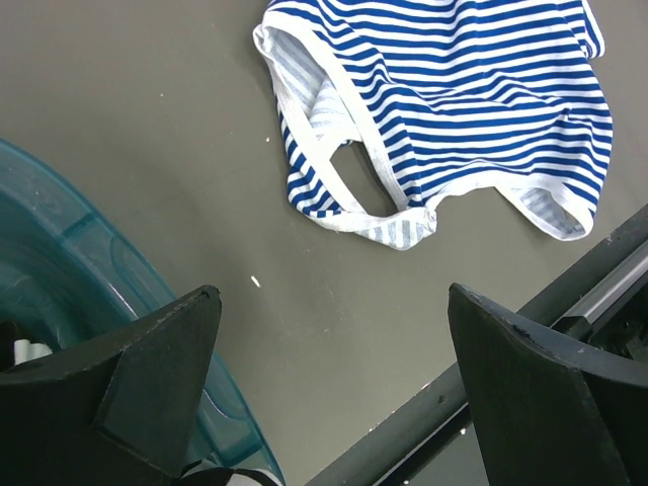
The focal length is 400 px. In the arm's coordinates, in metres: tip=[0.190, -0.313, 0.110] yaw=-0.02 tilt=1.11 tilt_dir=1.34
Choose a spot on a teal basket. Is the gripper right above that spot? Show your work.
Teal basket: at (75, 282)
Where the gripper would land: (271, 305)
Offset right in the picture ~ -0.090 m
Offset up in the picture ~ 0.003 m
Picture right, in the arm's axes = (cos(yaw), sin(yaw)) = (cos(-0.02), sin(-0.02)) = (1.000, -0.020)
Picture up, in the arm's axes = (-sin(yaw), cos(yaw)) = (0.020, 1.000)
Move = offset right * picture right + offset up * picture up = -0.090 * (1.000, -0.020) + 0.003 * (0.020, 1.000) = (-0.090, 0.005) m
Target = tip + move = (0.190, -0.313) + (-0.090, 0.005) = (0.100, -0.308) m
Length of the move = sqrt((-0.090)**2 + 0.005**2) = 0.090 m
Lined up (within 0.02 m)? 0.090 >= 0.02, so no
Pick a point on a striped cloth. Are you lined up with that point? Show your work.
Striped cloth: at (464, 95)
Where the gripper would land: (271, 305)
Offset right in the picture ~ 0.126 m
Offset up in the picture ~ 0.147 m
Picture right, in the arm's axes = (cos(yaw), sin(yaw)) = (cos(-0.02), sin(-0.02)) = (1.000, -0.020)
Picture up, in the arm's axes = (-sin(yaw), cos(yaw)) = (0.020, 1.000)
Move = offset right * picture right + offset up * picture up = 0.126 * (1.000, -0.020) + 0.147 * (0.020, 1.000) = (0.129, 0.144) m
Target = tip + move = (0.190, -0.313) + (0.129, 0.144) = (0.319, -0.169) m
Length of the move = sqrt(0.129**2 + 0.144**2) = 0.193 m
Lined up (within 0.02 m)? 0.193 >= 0.02, so no
